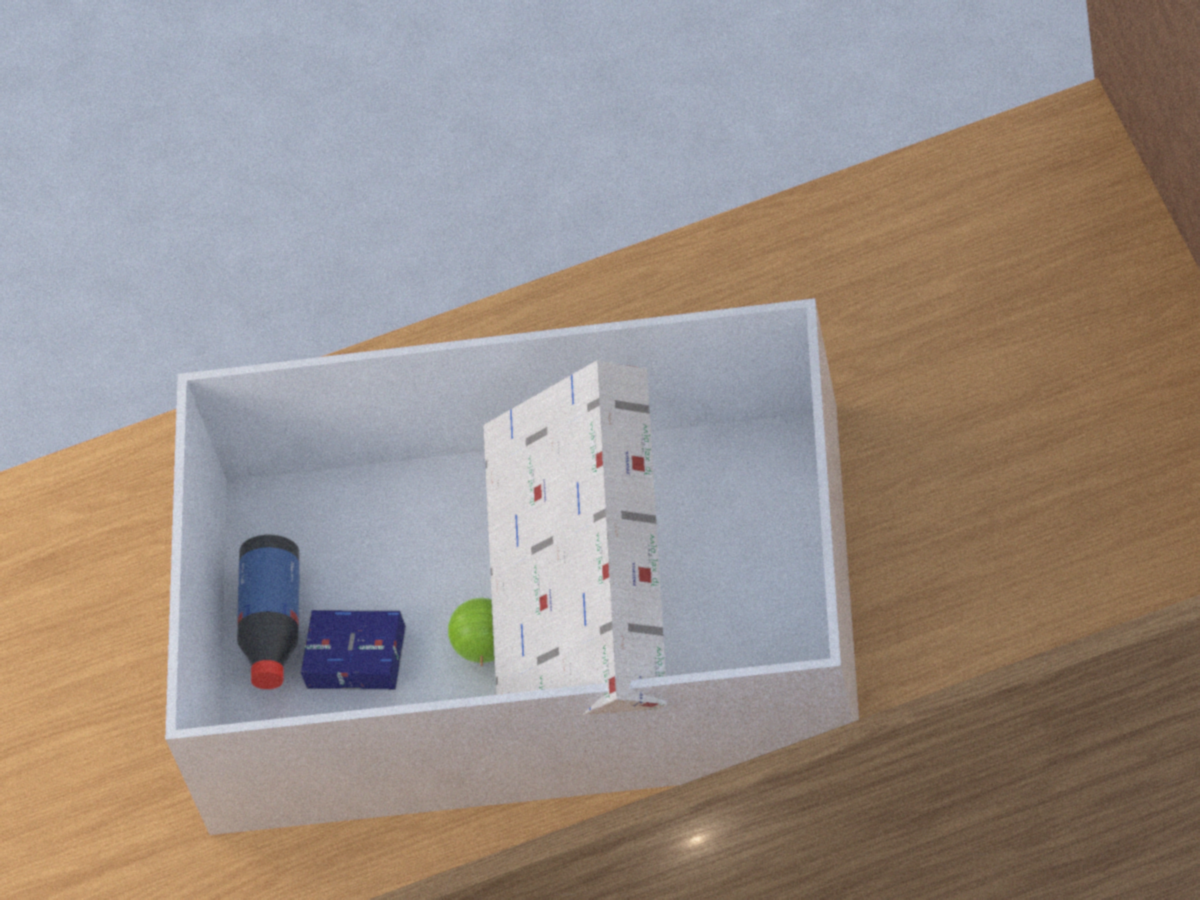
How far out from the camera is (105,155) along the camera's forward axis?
5.776 meters

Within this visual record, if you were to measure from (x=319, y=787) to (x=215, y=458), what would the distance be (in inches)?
15.74

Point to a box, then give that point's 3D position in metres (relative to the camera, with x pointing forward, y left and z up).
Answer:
(353,649), at (4.107, 0.228, -0.185)

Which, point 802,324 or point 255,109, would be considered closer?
point 802,324

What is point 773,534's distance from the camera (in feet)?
13.583

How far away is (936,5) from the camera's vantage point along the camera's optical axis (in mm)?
5698

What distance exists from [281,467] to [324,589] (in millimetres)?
145

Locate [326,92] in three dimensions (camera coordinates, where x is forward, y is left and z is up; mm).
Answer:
(5778, 356, 466)

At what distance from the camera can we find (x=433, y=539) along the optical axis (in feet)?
13.775

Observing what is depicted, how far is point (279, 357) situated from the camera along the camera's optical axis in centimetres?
554.1

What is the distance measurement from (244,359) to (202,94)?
0.446m

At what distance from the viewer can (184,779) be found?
3973 millimetres

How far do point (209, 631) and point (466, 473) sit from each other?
0.990 feet

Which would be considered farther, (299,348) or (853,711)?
(299,348)

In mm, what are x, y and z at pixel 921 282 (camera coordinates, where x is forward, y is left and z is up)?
(4284, -310, 162)

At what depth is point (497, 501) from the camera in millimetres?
4071

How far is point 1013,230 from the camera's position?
14.114 feet

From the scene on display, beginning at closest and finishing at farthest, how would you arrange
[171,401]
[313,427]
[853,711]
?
[853,711]
[313,427]
[171,401]
